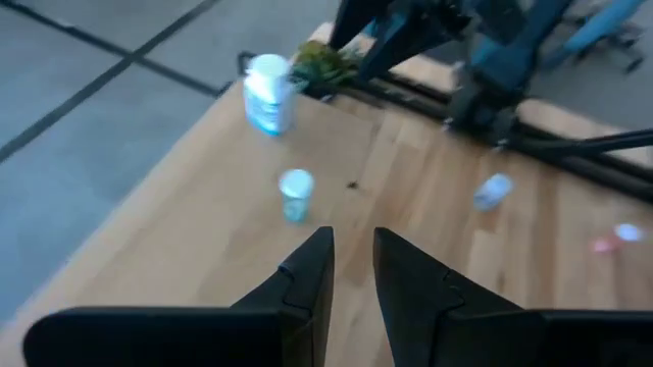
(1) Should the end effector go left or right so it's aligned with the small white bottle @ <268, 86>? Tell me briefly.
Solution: From what I can see, left.
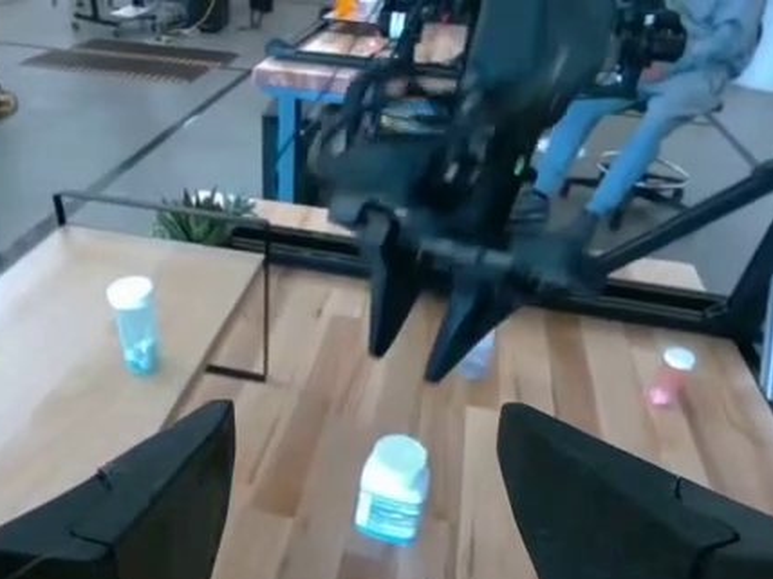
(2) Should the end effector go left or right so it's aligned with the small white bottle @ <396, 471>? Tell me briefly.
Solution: From what I can see, right.
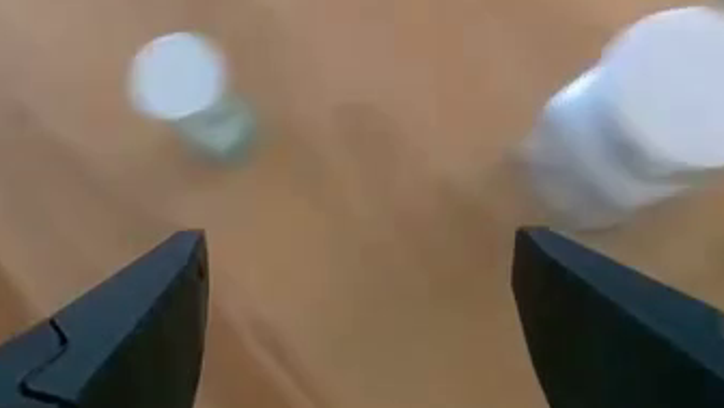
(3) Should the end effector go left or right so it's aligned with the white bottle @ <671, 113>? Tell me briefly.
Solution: From what I can see, right.
